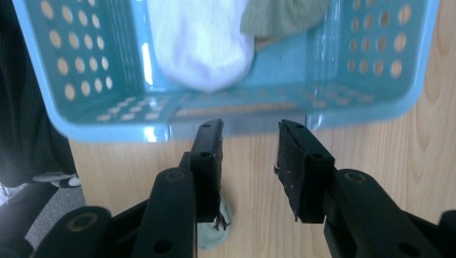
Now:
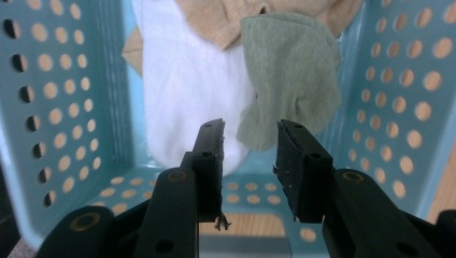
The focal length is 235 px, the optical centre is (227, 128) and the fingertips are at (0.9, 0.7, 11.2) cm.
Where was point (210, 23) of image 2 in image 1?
out of view
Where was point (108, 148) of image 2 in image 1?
[118, 71]
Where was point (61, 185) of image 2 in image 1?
[79, 85]
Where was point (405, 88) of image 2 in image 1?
out of view
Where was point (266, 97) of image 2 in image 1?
out of view
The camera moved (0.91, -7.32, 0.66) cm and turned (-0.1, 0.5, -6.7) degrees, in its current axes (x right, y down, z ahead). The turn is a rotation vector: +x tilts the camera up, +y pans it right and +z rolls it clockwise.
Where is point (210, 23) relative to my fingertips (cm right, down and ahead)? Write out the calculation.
Match in image 1: out of view, so can't triangulate
Depth: about 14.1 cm
Right of the camera = (x - centre x) * depth / focal length = (210 - 227) * 14.1 / 235 = -1.0 cm
Down from the camera = (y - centre y) * depth / focal length = (23 - 128) * 14.1 / 235 = -6.3 cm
From the fingertips = (right, down, depth) - fingertips = (-1.0, -6.3, 14.1) - (0.9, 0.7, 11.2) = (-1.9, -7.0, 2.9) cm
Between the fingers? no
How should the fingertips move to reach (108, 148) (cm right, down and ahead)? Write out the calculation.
Match in image 1: (118, 71)
Lens distortion: small
Corrected for the turn = (118, 71) rotated by (0.1, -0.5, 6.7) degrees = (123, 58)
Disparity in y = 58 - 148 = -90 px
Pixels from centre = 58 - 128 = -70 px
Depth = (focal length * move down - pixels from centre * move ahead) / disparity = (235 * (-7.32) - (-70) * 0.66) / (-90) = (-1720.2 - (-46.2)) / (-90) = -1674 / (-90) = 18.6 cm
Right of the camera = (x - centre x) * depth / focal length = (108 - 227) * 18.6 / 235 = -9.4 cm
Down from the camera = (y - centre y) * depth / focal length = (148 - 128) * 18.6 / 235 = 1.6 cm
From the fingertips = (right, down, depth) - fingertips = (-9.4, 1.6, 18.6) - (0.9, 0.7, 11.2) = (-10.3, 0.9, 7.4) cm
Between the fingers? no
